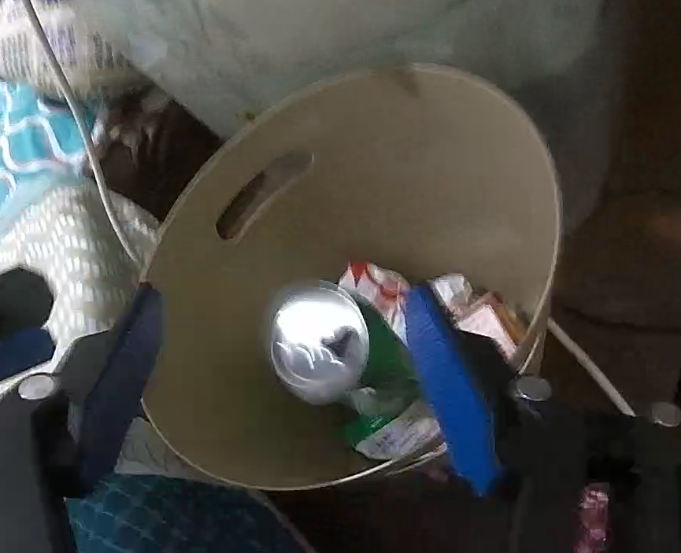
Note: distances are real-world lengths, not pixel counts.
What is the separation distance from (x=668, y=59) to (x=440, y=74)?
33.7 cm

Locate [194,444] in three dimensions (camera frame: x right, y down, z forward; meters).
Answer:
(-0.061, 0.076, 0.199)

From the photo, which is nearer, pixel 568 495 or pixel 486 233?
pixel 568 495

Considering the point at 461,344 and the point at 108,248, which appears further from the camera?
the point at 108,248

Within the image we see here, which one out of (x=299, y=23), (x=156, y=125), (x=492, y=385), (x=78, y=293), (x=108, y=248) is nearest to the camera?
(x=492, y=385)

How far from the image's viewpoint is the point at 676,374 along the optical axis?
273 mm

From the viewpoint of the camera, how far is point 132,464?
0.637ft

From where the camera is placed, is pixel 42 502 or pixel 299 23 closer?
pixel 42 502

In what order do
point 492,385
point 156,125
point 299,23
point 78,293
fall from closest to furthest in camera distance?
point 492,385 < point 299,23 < point 78,293 < point 156,125

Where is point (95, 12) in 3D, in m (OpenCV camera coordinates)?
(-0.191, -0.202, 0.304)

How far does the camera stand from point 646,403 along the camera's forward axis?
0.910 feet

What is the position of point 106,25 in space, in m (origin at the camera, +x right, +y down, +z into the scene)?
(-0.191, -0.201, 0.326)

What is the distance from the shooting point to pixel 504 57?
0.213 metres

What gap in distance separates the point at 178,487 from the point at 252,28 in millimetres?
247

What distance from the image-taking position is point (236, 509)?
0.218m

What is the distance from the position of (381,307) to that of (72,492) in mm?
289

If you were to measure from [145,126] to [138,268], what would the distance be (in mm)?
230

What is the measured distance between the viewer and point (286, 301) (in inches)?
10.00

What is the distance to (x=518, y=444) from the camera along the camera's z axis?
7.3 centimetres

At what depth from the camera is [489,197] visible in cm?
26.0

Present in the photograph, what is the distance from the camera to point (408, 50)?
22.4cm

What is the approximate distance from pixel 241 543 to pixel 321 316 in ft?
0.398

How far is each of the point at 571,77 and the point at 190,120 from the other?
1.399 ft
